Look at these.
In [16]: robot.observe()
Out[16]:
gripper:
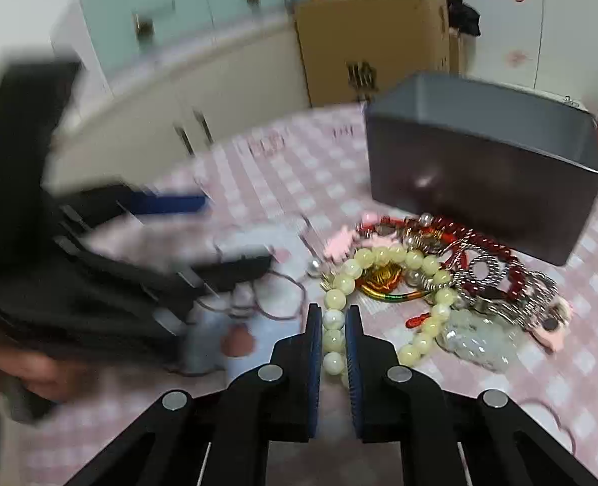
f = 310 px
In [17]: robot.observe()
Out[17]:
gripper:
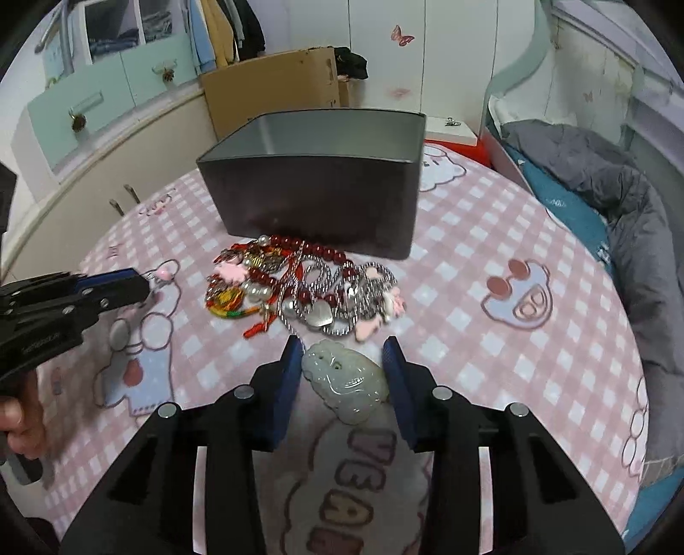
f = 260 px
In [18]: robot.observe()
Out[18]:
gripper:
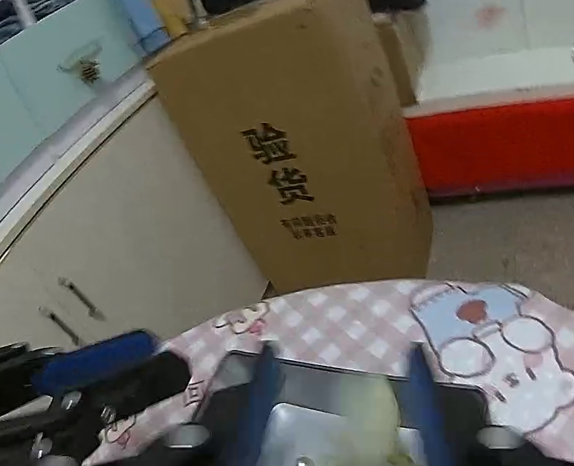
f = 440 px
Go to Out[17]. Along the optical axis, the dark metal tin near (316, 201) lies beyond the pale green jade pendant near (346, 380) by 32 mm.
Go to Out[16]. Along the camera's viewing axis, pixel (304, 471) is 103 mm out.
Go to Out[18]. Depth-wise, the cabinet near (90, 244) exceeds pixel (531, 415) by 619 mm.
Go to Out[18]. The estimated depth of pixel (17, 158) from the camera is 768 mm.
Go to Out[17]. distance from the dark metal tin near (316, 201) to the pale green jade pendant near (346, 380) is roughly 96 mm
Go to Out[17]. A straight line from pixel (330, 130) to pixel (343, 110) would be 24 mm long.
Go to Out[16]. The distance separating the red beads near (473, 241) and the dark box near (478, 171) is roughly 44 mm.
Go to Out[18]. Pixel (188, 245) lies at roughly 1053 mm from the camera.
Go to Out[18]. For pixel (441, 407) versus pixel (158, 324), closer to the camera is pixel (441, 407).
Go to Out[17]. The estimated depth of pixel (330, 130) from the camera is 174 mm.
